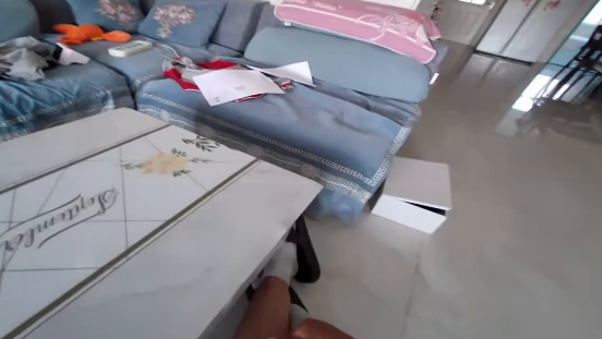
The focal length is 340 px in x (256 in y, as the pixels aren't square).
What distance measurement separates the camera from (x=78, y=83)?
1.06 m

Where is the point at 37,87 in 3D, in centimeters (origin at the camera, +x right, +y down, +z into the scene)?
(-84.0, -33.6, 99.7)

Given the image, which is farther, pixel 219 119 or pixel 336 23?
pixel 336 23

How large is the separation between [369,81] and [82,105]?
1.10m

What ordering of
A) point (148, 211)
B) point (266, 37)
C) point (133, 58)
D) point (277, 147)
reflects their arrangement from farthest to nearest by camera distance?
point (266, 37)
point (133, 58)
point (277, 147)
point (148, 211)

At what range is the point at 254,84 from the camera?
115.5cm

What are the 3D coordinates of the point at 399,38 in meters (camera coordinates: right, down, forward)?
(0.411, -0.707, 1.305)

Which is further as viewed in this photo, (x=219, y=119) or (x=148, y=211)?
(x=219, y=119)

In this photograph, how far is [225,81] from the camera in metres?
1.15

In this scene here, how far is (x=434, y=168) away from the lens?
4.645 ft

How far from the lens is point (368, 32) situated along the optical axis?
4.331ft

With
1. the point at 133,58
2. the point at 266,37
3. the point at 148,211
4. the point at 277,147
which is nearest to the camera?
the point at 148,211

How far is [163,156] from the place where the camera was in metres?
0.74

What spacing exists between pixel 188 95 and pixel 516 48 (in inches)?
246.43

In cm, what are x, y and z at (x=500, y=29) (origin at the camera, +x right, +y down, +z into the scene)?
(331.1, -303.1, 527.3)

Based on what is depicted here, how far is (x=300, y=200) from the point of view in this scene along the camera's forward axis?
69.2 centimetres

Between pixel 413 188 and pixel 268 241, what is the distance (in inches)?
34.51

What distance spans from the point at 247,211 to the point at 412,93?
106.9cm

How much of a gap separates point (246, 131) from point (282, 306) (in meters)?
0.64

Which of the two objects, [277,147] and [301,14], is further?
[301,14]

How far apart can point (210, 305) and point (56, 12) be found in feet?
5.74

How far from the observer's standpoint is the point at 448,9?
6.59 meters

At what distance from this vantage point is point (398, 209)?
4.170ft
